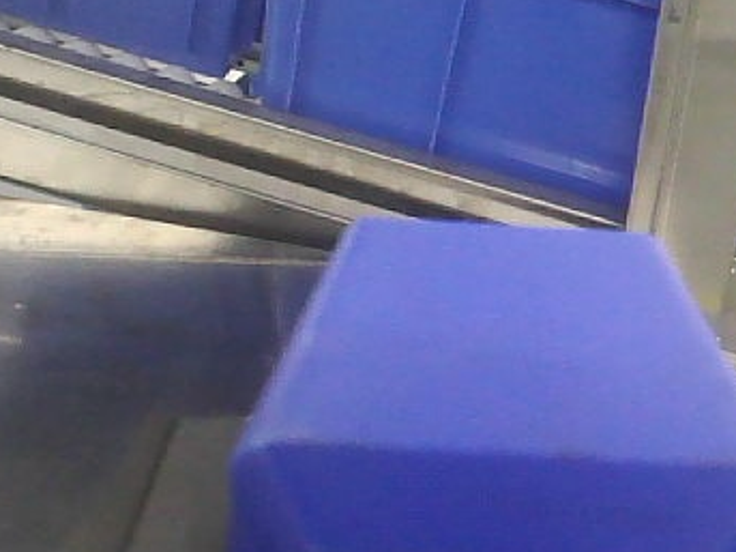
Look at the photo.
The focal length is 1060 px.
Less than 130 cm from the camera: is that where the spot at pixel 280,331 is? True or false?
True.
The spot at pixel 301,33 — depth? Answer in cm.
67.9 cm.
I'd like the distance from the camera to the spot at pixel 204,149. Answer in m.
0.701 m.
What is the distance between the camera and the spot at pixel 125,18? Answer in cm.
76.3 cm.
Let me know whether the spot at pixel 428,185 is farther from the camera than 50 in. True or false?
False.
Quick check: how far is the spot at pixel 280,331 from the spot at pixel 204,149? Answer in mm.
175 mm.
